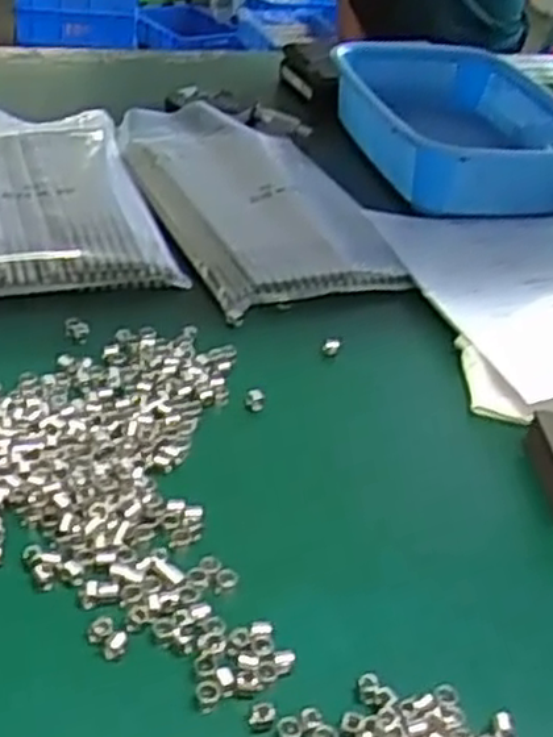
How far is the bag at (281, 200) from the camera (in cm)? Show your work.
Edges: (126, 113), (413, 286)
Physical span ~ 29.2 cm
Apparent span = sqrt((413 - 126)**2 + (286 - 113)**2) = 335 px
Focal length ~ 950 px
Depth = focal length * physical span / apparent span = 950 * 29.2 / 335 = 82.8 cm
